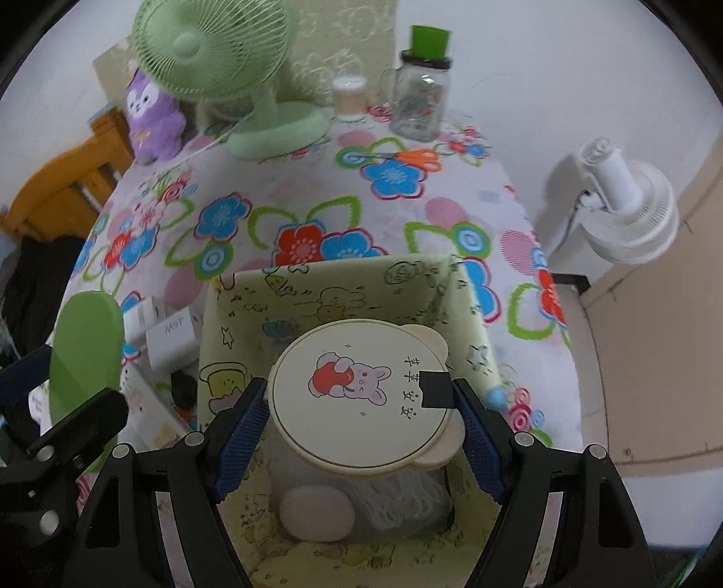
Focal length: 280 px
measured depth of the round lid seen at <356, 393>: 10.3 centimetres
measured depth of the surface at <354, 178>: 32.4 centimetres
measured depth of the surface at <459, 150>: 36.1 centimetres
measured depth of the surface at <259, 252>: 27.7 centimetres
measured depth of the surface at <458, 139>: 37.6 centimetres
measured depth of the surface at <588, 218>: 45.1 centimetres
